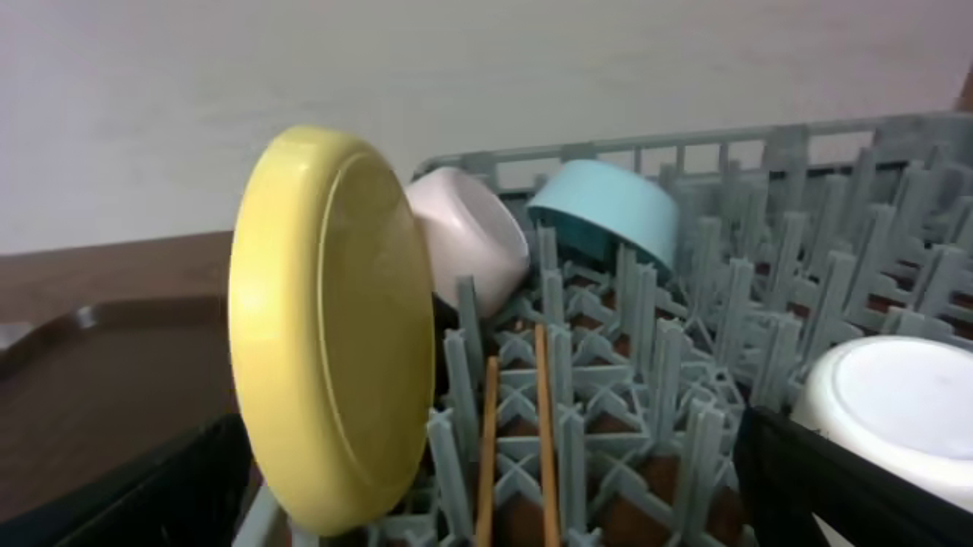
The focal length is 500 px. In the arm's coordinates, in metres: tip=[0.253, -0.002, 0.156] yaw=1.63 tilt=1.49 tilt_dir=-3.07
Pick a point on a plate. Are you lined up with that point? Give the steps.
Plate: pixel (329, 328)
Spot straight below the gripper: below the picture
Gap right in the picture ≈ -0.055 m
Gap up in the picture ≈ 0.070 m
Picture right, in the arm's axes = (cos(yaw), sin(yaw)) = (cos(1.63), sin(1.63)) = (-0.059, 0.998)
Picture up, in the arm's axes = (-sin(yaw), cos(yaw)) = (-0.998, -0.059)
Move = gap right * picture right + gap up * picture up = -0.055 * (-0.059, 0.998) + 0.070 * (-0.998, -0.059) = (-0.067, -0.059) m
Goal = tip + move = (0.253, -0.002) + (-0.067, -0.059) = (0.186, -0.061) m
Distance to move = sqrt((-0.067)^2 + (-0.059)^2) = 0.089 m
Lined up (within 0.02 m)? 0.089 >= 0.02, so no
